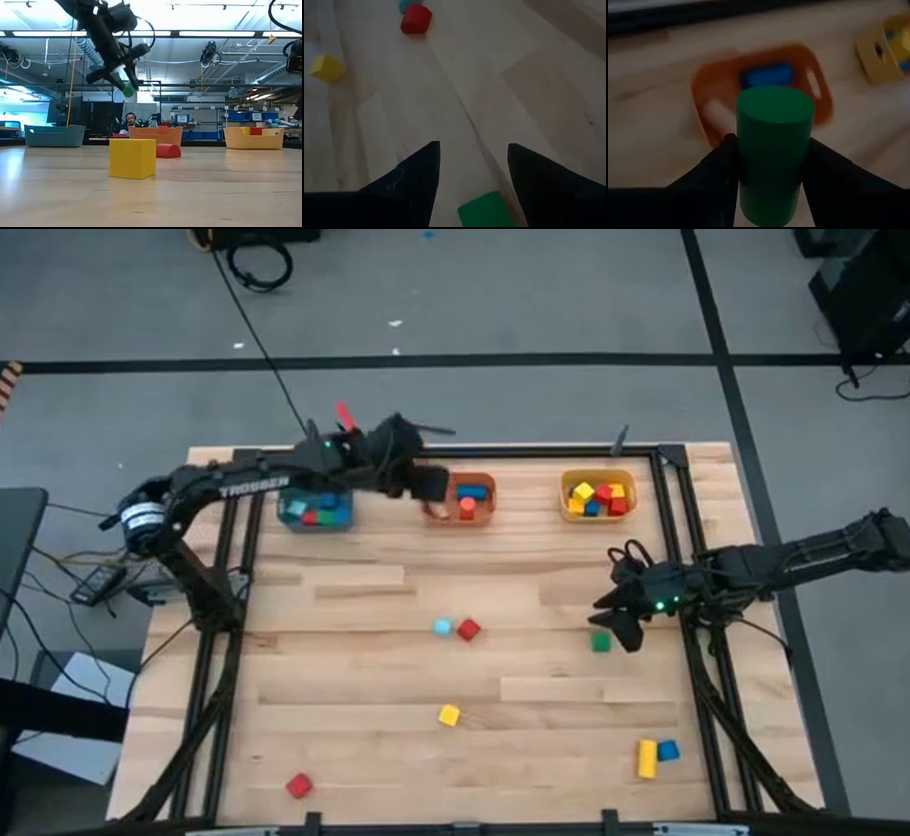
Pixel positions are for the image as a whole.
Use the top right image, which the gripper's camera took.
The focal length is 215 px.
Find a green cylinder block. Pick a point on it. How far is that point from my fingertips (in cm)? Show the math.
Where the fingertips would meet: at (771, 147), depth ≈ 11.0 cm
Green cylinder block: at (775, 153), depth ≈ 8.0 cm
Forward = object depth - fingertip depth = 8.0 - 11.0 = -3.0 cm
Right of the fingertips ≈ -0.1 cm
Down from the fingertips ≈ -0.3 cm
Distance = √(forward² + right² + down²) = √((-3.0)² + (-0.1)² + (-0.3)²) = 3.0 cm
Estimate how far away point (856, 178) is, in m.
0.064
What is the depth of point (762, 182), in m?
0.087
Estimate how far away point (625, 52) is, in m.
0.236
